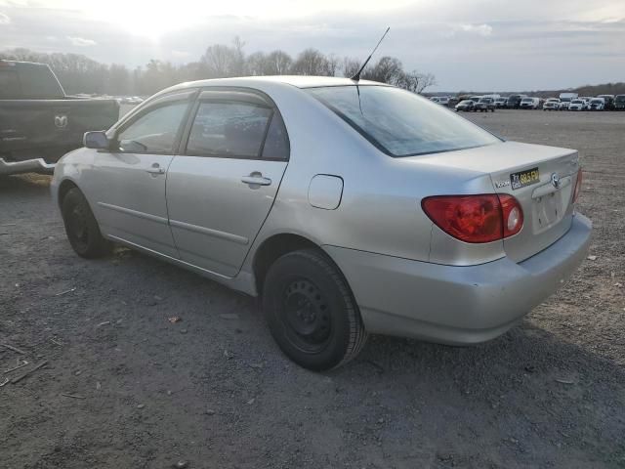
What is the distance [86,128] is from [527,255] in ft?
24.1

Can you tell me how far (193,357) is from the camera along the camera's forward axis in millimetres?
3205

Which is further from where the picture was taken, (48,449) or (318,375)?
(318,375)

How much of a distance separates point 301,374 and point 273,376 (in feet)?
0.53

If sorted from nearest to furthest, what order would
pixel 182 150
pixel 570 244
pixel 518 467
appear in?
pixel 518 467 < pixel 570 244 < pixel 182 150

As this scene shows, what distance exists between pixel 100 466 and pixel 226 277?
1451 mm

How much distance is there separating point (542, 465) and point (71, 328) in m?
3.03

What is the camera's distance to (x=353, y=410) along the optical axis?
2676 mm

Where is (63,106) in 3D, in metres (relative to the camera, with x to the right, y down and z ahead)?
(-3.72, -1.91, 7.59)

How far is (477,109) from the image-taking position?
57.2 meters

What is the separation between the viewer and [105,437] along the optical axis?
2.48 m

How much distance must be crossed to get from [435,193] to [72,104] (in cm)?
702

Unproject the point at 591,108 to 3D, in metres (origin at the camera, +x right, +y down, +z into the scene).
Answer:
(34.02, -15.31, 61.81)

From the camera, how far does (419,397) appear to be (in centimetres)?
279

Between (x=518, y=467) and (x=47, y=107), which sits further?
(x=47, y=107)

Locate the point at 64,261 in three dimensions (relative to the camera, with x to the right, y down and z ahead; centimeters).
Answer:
(-239, 26, 489)

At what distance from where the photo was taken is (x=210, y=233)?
134 inches

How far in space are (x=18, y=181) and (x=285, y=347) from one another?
26.4 feet

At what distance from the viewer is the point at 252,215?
308 cm

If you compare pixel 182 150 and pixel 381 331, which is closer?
pixel 381 331

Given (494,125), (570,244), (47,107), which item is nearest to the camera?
(570,244)

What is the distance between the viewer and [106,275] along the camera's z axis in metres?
4.54

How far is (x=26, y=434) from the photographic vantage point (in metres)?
2.50
